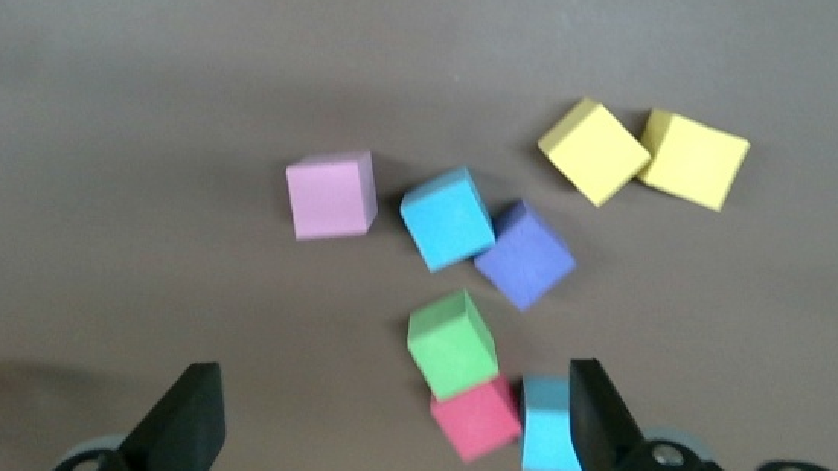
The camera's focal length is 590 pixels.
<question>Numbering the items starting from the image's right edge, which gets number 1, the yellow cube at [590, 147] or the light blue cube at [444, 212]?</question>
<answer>The yellow cube</answer>
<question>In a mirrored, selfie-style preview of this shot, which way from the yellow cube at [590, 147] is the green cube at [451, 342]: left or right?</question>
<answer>Right</answer>
